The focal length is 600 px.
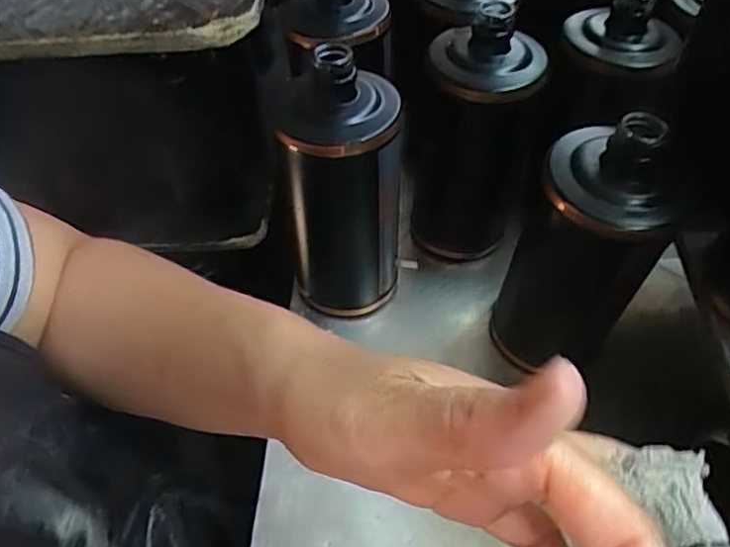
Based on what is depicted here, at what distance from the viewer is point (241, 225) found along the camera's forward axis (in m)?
0.619

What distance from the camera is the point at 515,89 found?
0.388m

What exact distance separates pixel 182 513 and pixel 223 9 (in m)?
0.365

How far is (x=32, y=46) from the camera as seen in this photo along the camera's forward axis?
0.423 metres

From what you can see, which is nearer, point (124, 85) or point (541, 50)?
point (541, 50)

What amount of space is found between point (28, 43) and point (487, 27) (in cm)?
32.4

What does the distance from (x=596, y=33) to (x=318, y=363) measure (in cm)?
35.1

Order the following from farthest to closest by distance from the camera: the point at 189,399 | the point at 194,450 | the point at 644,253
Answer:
1. the point at 194,450
2. the point at 644,253
3. the point at 189,399

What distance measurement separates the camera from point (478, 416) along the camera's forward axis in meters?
0.143

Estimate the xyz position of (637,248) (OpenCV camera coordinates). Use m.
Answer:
(0.147, -0.013, 0.326)

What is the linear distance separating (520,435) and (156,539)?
0.345m

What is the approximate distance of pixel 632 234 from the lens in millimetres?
321

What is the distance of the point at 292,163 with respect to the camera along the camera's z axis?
1.215 feet

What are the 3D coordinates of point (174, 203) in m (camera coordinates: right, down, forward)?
(-0.190, -0.070, 0.592)

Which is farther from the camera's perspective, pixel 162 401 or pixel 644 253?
pixel 644 253

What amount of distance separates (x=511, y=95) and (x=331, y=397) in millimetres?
282

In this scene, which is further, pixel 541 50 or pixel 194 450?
pixel 194 450

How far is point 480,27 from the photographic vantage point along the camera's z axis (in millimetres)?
391

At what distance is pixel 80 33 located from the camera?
1.389 feet

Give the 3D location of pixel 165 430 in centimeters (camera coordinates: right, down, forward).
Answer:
(-15.1, 12.0, 45.6)

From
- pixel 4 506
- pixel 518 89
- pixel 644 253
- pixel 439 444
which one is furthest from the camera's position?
pixel 518 89

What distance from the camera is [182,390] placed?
256mm
